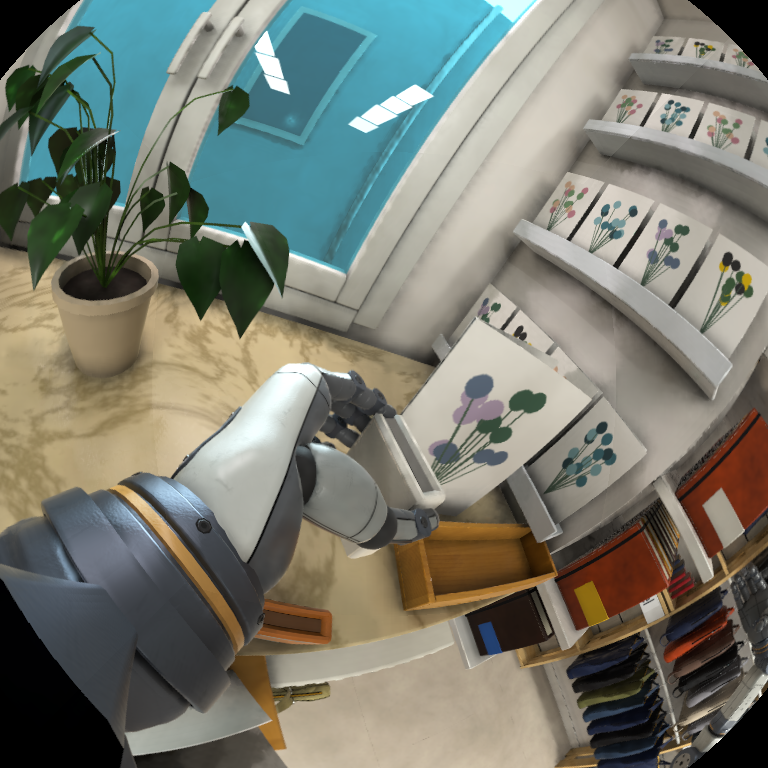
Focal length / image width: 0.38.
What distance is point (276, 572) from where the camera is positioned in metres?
0.068

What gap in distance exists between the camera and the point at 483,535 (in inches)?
14.57

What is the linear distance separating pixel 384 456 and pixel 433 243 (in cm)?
52.8

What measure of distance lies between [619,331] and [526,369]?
0.301 metres

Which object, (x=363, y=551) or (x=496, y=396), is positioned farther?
(x=496, y=396)

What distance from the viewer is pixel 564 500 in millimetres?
350

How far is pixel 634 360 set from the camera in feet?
1.133

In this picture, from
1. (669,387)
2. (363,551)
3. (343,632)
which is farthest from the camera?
(669,387)

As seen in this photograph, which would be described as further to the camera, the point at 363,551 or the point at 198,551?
the point at 363,551

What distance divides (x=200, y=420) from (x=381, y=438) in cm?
25.5

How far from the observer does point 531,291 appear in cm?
55.5

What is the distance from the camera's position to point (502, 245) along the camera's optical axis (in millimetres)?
601

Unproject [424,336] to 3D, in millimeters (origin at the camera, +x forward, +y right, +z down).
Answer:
(737, 103, -120)

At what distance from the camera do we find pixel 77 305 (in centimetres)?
17.2

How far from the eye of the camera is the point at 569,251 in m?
0.395

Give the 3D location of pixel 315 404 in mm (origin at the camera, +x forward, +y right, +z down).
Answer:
(119, -28, 8)

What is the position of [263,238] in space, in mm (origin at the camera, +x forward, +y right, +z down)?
(229, -109, -131)

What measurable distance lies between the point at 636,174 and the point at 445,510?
736 mm

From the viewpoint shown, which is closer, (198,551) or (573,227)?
(198,551)

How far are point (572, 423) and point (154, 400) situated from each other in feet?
1.965

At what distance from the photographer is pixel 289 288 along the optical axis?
0.545 meters

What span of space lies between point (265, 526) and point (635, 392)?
49.6 centimetres

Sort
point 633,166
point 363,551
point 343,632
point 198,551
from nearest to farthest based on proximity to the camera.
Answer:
point 198,551 → point 363,551 → point 343,632 → point 633,166
